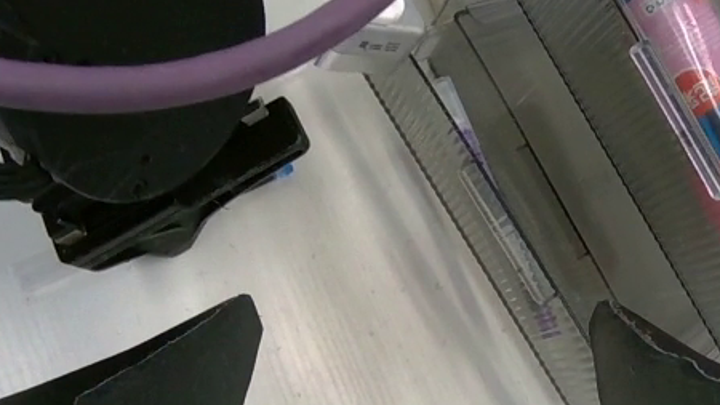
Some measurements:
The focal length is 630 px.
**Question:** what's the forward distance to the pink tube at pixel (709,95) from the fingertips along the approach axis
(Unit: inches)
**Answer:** 5.7

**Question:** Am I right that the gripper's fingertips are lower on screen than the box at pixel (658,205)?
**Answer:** yes

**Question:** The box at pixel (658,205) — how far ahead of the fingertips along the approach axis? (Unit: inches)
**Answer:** 4.7

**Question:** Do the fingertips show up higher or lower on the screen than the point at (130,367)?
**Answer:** higher

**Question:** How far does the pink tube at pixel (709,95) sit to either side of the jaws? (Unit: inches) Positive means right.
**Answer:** 4.7

